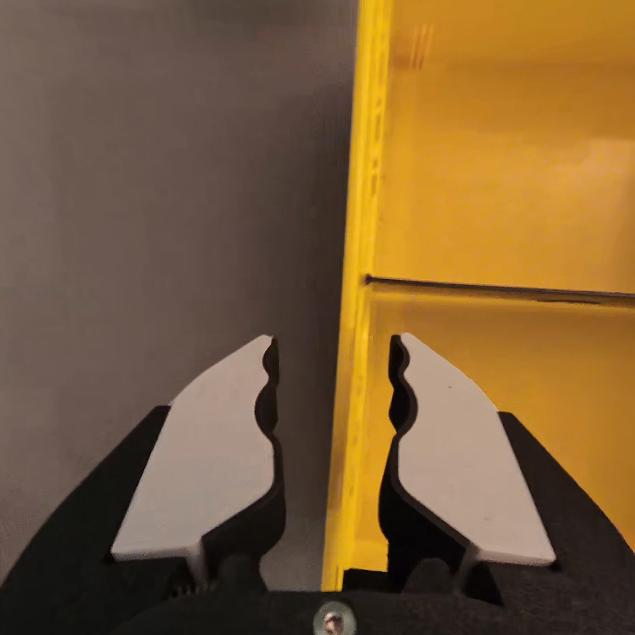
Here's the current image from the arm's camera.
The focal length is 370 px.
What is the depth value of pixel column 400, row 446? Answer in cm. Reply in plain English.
The distance from the camera to pixel column 400, row 446 is 7.8 centimetres.
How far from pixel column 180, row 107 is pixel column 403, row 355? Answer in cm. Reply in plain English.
The direct distance between pixel column 403, row 355 and pixel column 180, row 107 works out to 22.0 centimetres.
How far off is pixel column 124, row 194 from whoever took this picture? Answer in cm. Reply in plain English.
The camera is separated from pixel column 124, row 194 by 25.3 centimetres.
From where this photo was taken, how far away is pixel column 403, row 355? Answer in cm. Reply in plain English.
The camera sees pixel column 403, row 355 at a depth of 11.3 centimetres.
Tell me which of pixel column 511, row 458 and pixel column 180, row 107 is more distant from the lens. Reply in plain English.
Of pixel column 511, row 458 and pixel column 180, row 107, the one with the larger depth is pixel column 180, row 107.
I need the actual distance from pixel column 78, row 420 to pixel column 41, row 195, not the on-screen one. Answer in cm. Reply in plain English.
A string stretched from pixel column 78, row 420 to pixel column 41, row 195 would measure 14.6 centimetres.
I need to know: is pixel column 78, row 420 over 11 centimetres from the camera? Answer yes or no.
Yes.
